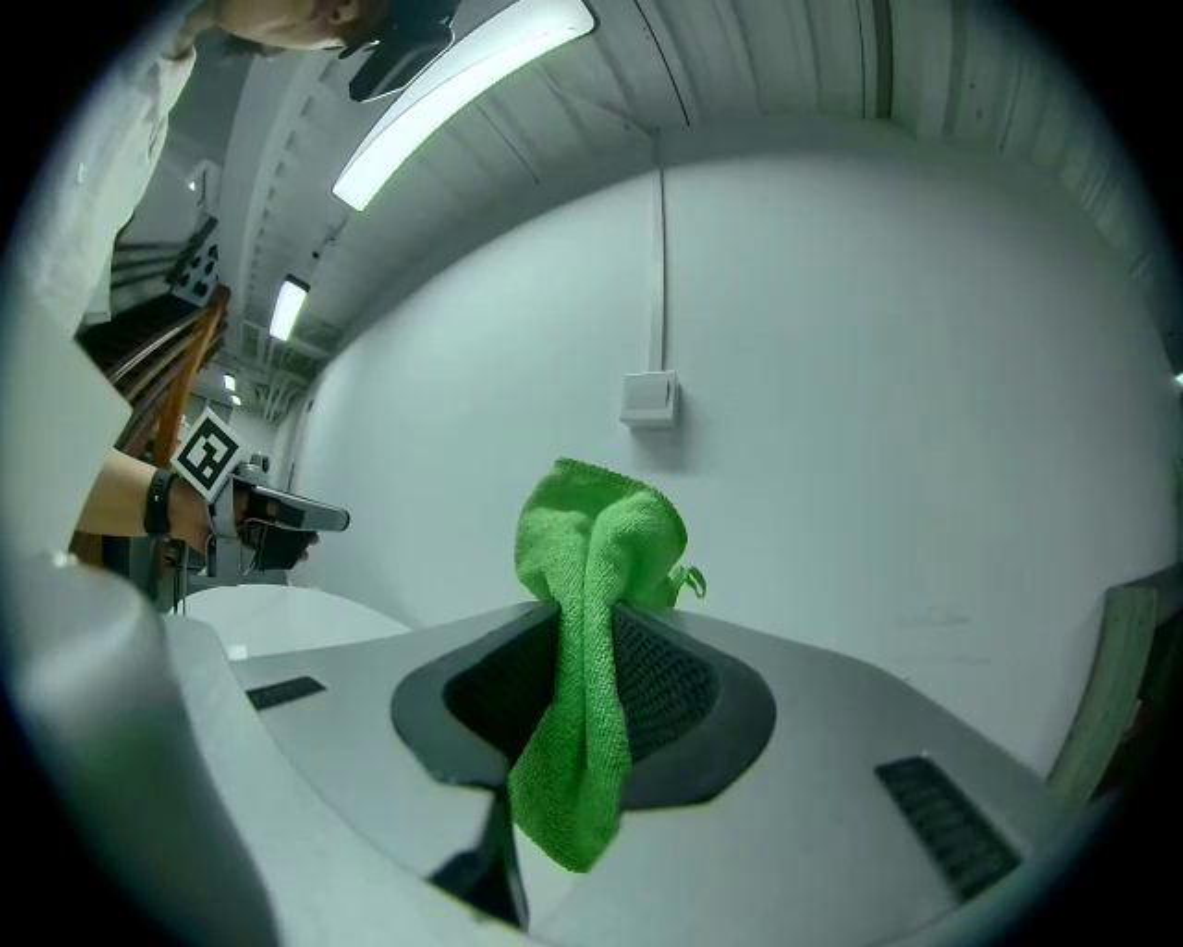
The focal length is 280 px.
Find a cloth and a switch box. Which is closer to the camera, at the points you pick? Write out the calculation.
Cloth: pixel (586, 646), depth: about 9.8 cm
Switch box: pixel (647, 396), depth: about 43.6 cm
Compare the depths: 9.8 < 43.6
Closer to the camera: cloth
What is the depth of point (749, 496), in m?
0.375
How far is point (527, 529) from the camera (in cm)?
12.7
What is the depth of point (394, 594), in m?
0.717
